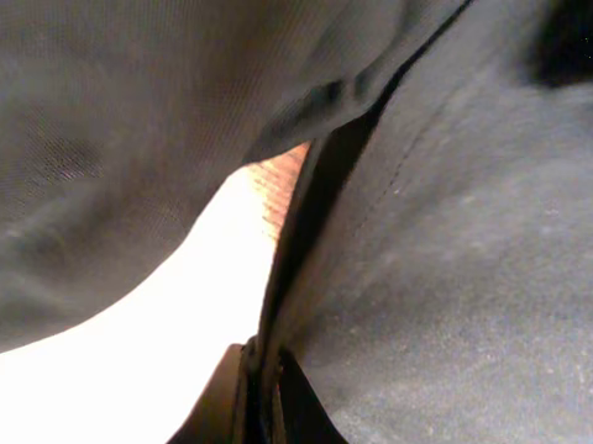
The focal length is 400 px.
**What's the camera depth reading for the spot at pixel <582, 172>? Give it in inches.**
4.6 in

**What's the camera depth reading for the spot at pixel <368, 204>? Give it in inches.**
4.6 in

**What's the camera depth reading for the spot at pixel <243, 316>? Give it in inches.**
5.6 in

**What's the camera depth reading for the spot at pixel <231, 209>? Give it in inches.**
4.7 in

